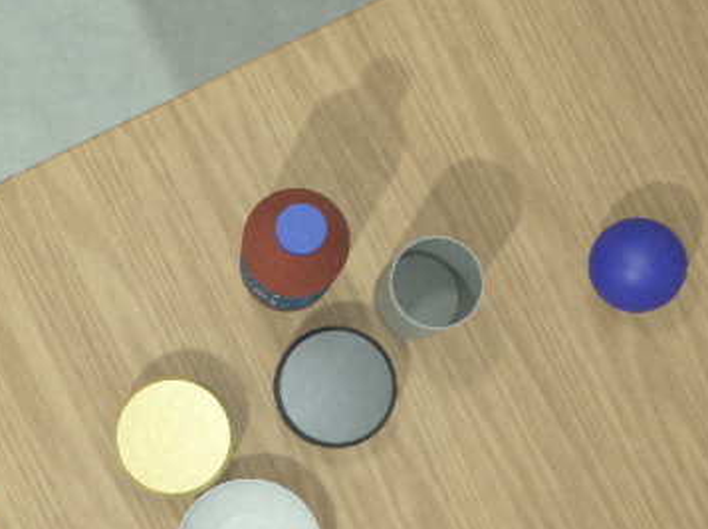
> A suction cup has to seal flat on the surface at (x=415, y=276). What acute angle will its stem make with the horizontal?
90 deg
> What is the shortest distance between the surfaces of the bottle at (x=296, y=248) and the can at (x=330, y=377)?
17 millimeters
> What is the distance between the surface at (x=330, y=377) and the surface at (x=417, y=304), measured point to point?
89 millimeters
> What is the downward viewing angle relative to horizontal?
81 deg
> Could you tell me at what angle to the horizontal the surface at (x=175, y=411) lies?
0 deg
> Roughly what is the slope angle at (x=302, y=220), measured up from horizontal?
0 deg
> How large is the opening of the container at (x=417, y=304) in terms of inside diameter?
58 millimeters
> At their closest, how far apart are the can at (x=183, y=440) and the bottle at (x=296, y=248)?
70 millimeters
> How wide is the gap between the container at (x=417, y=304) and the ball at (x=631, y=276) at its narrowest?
87 millimeters
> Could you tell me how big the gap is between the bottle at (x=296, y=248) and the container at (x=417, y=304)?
30 millimeters
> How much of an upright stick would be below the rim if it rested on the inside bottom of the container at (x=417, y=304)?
89 millimeters
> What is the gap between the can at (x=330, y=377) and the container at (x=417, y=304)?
16 millimeters
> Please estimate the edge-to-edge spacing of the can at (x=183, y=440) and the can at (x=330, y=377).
32 millimeters
